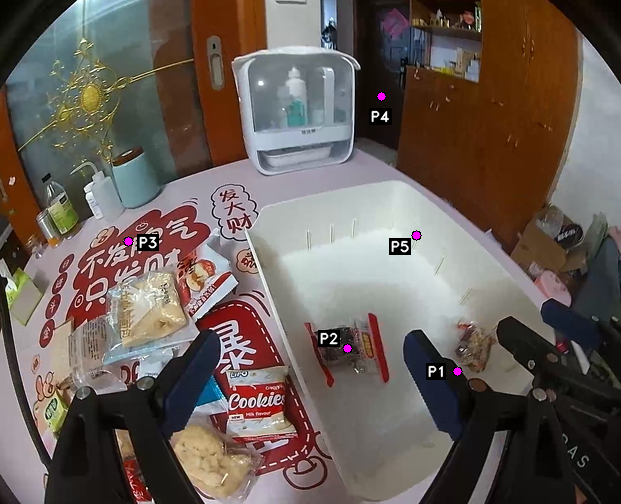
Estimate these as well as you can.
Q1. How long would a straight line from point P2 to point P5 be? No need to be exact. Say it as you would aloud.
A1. Twenty-one centimetres.

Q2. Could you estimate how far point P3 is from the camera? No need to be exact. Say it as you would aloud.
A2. Forty-one centimetres.

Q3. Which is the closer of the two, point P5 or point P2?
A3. Point P2.

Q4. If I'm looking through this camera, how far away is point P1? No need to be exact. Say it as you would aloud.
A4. Seven centimetres.

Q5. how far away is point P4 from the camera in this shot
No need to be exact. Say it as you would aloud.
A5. Two hundred fifty-two centimetres.

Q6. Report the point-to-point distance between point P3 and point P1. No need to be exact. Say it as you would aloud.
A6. Fifty-five centimetres.

